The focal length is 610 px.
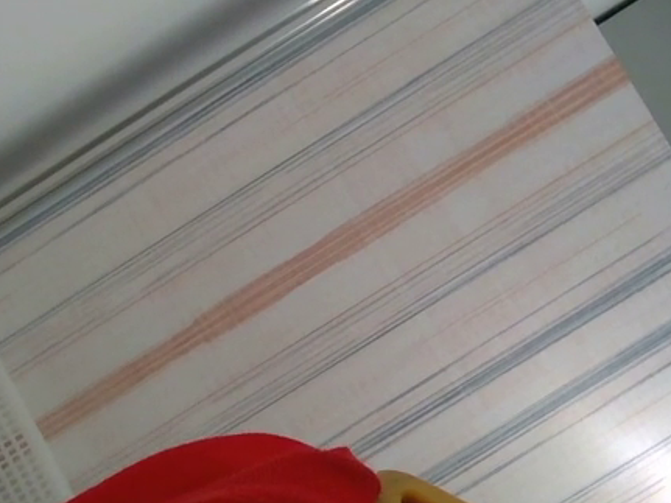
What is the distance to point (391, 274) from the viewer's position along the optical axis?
732 millimetres

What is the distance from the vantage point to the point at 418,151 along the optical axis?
73.7cm

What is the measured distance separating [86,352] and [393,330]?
37.8 centimetres

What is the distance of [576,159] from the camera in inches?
28.60

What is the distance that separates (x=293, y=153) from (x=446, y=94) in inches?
7.77

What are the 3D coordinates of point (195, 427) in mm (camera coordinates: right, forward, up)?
(-171, 733, -215)

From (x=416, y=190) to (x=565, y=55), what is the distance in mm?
242

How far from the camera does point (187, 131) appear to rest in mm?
752

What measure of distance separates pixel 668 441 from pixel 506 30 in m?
0.53

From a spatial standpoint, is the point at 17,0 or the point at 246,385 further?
the point at 246,385

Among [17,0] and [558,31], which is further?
[558,31]

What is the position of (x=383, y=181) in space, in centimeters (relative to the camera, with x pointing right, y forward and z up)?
(5.8, 73.7, 8.4)

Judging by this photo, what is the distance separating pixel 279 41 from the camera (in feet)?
2.41

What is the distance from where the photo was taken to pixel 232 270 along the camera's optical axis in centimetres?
74.2

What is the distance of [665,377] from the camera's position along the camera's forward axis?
708 mm

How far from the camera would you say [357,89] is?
2.441 ft

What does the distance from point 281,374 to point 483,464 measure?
26.7 cm

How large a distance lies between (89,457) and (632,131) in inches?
30.29

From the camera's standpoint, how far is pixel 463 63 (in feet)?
2.43

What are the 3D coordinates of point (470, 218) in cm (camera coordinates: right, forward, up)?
(16.3, 73.0, 3.9)
